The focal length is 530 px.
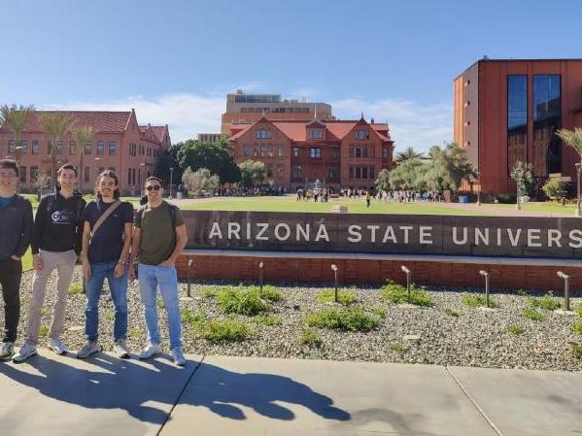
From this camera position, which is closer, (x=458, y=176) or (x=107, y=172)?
(x=107, y=172)

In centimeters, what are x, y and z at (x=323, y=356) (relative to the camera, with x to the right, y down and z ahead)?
(35, 152, 584)

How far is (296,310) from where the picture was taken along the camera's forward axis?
26.8 feet

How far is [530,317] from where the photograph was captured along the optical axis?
25.8ft

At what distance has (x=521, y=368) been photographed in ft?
18.1

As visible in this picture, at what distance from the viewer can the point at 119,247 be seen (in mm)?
5511

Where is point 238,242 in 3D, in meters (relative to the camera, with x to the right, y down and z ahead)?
(-1.15, 0.53, 11.61)

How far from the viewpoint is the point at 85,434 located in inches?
147

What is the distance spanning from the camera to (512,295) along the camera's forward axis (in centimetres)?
982

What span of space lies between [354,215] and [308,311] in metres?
3.95

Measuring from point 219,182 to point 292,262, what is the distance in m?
69.5

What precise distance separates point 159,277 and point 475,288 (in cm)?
708

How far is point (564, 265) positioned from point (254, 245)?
20.2 ft

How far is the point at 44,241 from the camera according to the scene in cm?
541

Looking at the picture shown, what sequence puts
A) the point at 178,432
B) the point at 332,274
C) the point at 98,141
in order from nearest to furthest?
the point at 178,432
the point at 332,274
the point at 98,141

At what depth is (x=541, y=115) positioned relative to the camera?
221 feet

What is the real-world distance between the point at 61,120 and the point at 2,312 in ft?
183

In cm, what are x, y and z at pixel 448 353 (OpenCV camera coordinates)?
(176, 152, 602)

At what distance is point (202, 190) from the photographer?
2799 inches

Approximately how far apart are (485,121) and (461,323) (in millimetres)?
65659

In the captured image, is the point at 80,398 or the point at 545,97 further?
the point at 545,97

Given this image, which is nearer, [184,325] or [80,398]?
[80,398]

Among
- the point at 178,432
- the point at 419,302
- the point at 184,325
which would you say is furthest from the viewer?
the point at 419,302
